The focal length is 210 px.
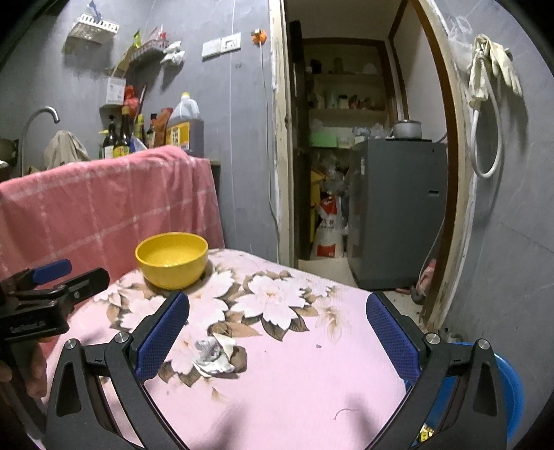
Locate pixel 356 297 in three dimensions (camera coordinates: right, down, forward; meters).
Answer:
(0.132, 0.108, 0.316)

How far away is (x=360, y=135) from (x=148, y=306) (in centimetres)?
199.9

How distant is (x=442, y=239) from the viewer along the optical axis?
701 mm

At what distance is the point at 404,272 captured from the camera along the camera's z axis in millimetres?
1019

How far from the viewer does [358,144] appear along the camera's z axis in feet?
3.492

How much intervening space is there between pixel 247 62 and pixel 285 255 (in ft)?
2.417

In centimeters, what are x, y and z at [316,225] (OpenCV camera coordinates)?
(32.0, -4.4, 162.4)

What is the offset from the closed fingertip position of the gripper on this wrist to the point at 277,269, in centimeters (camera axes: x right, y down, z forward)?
(0.5, 3.3, 25.2)

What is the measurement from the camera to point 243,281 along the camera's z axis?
1.097 feet

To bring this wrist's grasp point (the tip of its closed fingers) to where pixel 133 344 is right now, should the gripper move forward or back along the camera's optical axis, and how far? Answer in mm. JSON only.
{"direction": "back", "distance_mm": 70}

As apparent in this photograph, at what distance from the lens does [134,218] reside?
370mm

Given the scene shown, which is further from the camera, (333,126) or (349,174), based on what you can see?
(333,126)

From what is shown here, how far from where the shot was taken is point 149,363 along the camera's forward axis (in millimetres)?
60

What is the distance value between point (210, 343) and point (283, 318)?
0.340 feet

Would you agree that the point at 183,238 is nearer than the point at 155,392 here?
No

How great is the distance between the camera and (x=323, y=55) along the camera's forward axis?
1483 millimetres

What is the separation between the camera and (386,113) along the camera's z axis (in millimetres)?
1508

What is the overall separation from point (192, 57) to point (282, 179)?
2.179 ft

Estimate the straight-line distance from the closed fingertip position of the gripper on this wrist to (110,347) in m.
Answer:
0.099

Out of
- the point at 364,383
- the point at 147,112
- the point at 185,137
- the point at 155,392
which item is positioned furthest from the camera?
the point at 147,112

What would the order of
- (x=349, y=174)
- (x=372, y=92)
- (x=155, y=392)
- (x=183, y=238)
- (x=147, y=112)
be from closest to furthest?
(x=155, y=392)
(x=183, y=238)
(x=147, y=112)
(x=349, y=174)
(x=372, y=92)

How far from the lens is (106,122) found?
0.630 m

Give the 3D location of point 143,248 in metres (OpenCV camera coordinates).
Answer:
(-0.247, 0.034, 0.345)

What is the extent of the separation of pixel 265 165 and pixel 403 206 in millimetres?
730

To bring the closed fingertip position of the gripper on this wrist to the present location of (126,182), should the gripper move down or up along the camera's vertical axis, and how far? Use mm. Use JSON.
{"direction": "up", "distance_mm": 132}

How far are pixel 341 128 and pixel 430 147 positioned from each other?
1053 millimetres

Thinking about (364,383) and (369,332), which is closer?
(364,383)
